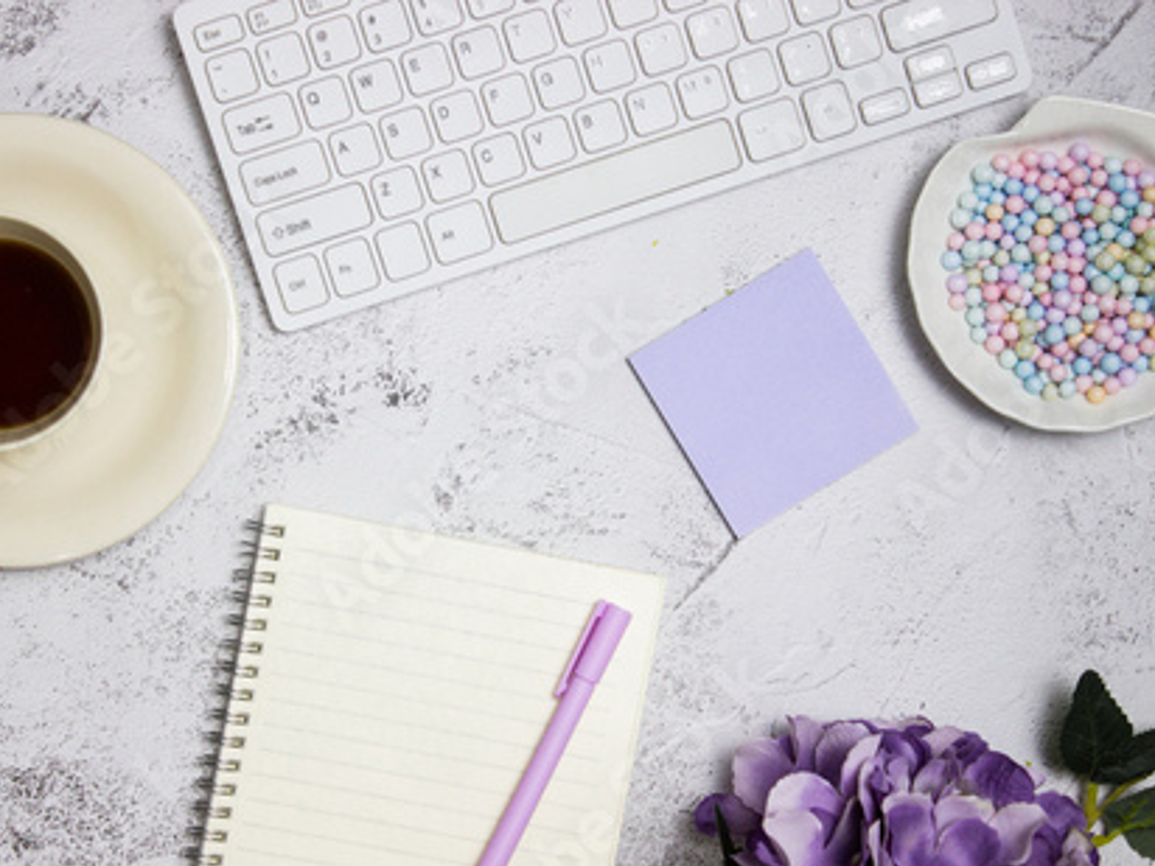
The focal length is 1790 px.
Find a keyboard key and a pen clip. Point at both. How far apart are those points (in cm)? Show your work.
Keyboard key: at (615, 183), depth ≈ 62.9 cm
Pen clip: at (590, 645), depth ≈ 62.4 cm
Offset in the image plane ≈ 16.2 cm
Depth offset = 62.9 - 62.4 = 0.5 cm
Straight-line distance = √(offset in the image plane² + depth offset²) = √(16.2² + 0.5²) = 16.2 cm
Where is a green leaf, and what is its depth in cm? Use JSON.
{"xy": [1094, 730], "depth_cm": 63.6}
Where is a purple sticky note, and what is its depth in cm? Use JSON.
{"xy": [772, 393], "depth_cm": 63.9}
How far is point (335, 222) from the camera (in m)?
0.620
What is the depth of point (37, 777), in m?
0.634
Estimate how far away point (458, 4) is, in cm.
62.2
